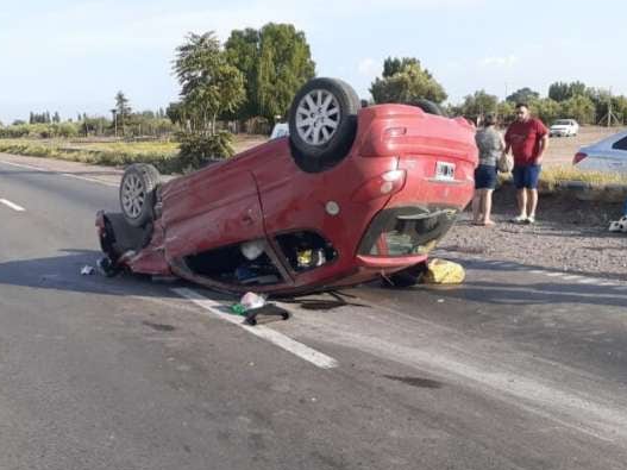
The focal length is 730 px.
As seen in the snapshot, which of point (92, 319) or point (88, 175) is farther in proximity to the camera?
point (88, 175)

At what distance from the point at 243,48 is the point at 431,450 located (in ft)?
221

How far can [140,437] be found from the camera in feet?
12.6

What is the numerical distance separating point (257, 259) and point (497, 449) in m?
3.49

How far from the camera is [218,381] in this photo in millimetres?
4686

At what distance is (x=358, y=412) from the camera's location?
4193 millimetres

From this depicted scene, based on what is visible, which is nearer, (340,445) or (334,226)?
(340,445)

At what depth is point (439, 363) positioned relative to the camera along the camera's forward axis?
200 inches

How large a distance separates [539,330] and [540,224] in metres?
5.87

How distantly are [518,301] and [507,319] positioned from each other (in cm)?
66

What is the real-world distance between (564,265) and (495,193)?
5.61 m

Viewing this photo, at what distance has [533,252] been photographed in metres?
9.22

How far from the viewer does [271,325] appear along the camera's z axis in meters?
5.98

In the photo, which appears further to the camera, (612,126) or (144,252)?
(612,126)

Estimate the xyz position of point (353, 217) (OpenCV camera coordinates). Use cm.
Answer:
(30, -14, 564)

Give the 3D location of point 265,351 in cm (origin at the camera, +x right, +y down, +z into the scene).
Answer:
(-34, 84, 528)

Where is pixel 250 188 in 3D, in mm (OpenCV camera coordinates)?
(-536, -394, 6209)

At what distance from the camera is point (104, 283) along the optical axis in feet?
25.2

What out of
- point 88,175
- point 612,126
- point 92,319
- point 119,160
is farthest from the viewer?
point 612,126

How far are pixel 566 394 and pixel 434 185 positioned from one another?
1.95 meters

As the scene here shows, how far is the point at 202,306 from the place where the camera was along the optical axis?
6620 millimetres

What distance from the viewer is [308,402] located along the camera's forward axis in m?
4.33

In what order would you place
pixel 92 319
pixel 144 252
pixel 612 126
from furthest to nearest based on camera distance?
pixel 612 126, pixel 144 252, pixel 92 319
